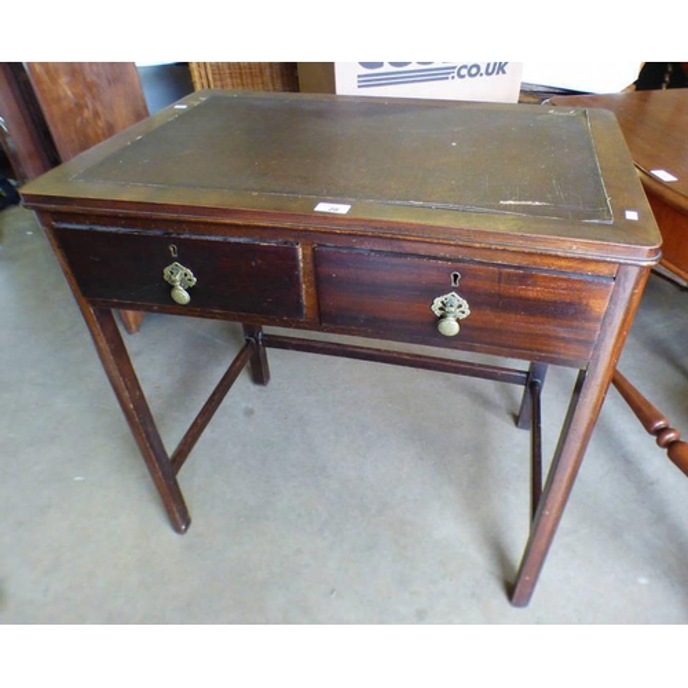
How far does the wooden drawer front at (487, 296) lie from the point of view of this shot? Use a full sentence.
The wooden drawer front at (487, 296) sits 92.6 cm from the camera.
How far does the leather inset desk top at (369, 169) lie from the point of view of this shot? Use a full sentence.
The leather inset desk top at (369, 169) sits 102.5 cm from the camera.
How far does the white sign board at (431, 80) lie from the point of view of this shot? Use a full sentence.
The white sign board at (431, 80) sits 185.4 cm from the camera.
